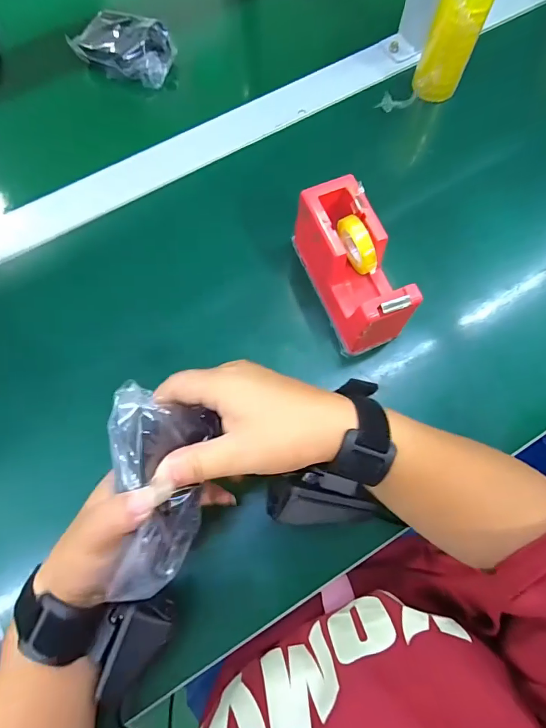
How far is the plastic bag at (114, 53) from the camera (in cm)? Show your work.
Edges: (66, 36), (171, 69)
Real size: about 12.8 cm
Apparent size = sqrt((171 - 66)^2 + (69 - 36)^2) = 110 px
Focal length: about 410 px
Distance = focal length * real size / apparent size = 410 * 12.8 / 110 = 47.7 cm
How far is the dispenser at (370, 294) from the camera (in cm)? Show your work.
Edges: (315, 185), (392, 339)
Real size: about 14.9 cm
Apparent size = sqrt((392 - 315)^2 + (339 - 185)^2) = 172 px
Distance = focal length * real size / apparent size = 410 * 14.9 / 172 = 35.5 cm
